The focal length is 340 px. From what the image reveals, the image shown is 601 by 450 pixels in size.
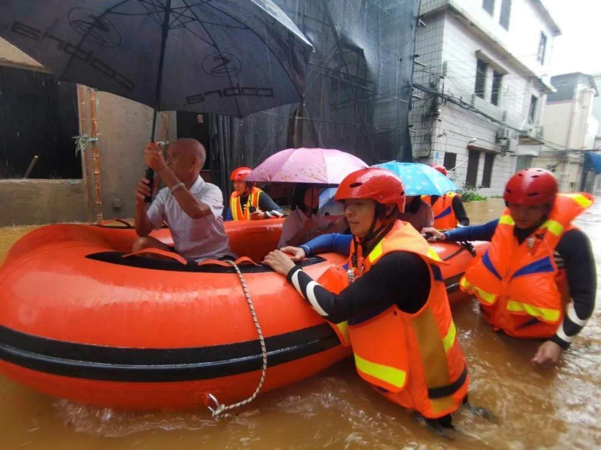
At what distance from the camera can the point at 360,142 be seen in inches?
305

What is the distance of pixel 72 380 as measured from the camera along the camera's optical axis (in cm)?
157

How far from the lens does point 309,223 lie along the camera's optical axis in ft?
10.1

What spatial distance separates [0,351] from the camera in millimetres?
1594

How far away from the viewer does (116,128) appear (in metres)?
6.25

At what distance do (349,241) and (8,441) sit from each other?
2233 mm

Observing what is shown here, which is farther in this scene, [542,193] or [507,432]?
[542,193]

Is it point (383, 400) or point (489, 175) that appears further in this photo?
point (489, 175)

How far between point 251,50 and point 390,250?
5.37ft

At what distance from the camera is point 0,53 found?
529cm

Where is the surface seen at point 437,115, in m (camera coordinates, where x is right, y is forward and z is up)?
(4.74, 11.70, 3.78)

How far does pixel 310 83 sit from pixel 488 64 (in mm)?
11894

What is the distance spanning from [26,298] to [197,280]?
0.79 m

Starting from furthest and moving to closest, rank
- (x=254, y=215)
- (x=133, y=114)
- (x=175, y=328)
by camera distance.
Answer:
(x=133, y=114)
(x=254, y=215)
(x=175, y=328)

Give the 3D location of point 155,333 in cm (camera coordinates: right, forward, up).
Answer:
(-68, 159, -51)

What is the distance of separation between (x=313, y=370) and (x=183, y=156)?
1.66 meters

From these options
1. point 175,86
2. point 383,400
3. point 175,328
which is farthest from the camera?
point 175,86

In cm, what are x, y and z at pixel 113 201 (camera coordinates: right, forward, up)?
(-355, 643, 45)

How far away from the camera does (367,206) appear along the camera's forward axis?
67.1 inches

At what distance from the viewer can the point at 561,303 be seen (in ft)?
7.50

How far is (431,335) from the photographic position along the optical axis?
1624 millimetres

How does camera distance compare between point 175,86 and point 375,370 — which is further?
point 175,86

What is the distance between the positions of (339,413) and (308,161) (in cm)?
191
